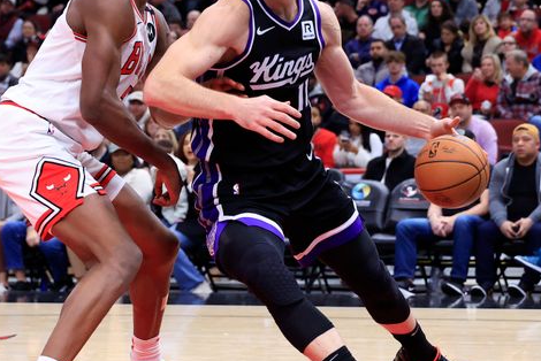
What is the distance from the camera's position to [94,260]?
13.3ft

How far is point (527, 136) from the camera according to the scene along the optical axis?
9621 mm

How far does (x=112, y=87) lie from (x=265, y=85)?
49 centimetres

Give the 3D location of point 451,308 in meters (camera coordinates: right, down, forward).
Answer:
(1.21, 0.86, 8.46)

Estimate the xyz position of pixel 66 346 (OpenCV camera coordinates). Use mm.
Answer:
(-617, 503, 3793)

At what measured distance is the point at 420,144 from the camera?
11.7 meters

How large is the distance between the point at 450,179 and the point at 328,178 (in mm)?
531

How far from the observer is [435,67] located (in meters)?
11.8

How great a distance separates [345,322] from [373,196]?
9.65 feet

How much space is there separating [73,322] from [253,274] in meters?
0.58

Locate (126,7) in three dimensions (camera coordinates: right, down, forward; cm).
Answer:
(-46, -56, 403)

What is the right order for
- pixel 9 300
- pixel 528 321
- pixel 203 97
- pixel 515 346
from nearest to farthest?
pixel 203 97
pixel 515 346
pixel 528 321
pixel 9 300

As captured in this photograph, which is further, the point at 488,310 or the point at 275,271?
the point at 488,310

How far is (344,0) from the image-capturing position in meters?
14.1

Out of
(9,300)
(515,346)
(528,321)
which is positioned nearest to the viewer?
(515,346)

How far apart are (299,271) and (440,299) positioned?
5.91 ft

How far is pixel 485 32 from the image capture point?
12.4 m

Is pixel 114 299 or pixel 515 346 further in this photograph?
pixel 515 346

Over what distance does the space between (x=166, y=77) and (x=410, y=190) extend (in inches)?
264

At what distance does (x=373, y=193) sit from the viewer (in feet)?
34.0

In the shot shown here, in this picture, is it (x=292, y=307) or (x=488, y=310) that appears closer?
(x=292, y=307)

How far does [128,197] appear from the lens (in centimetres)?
431

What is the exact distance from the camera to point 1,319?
809cm
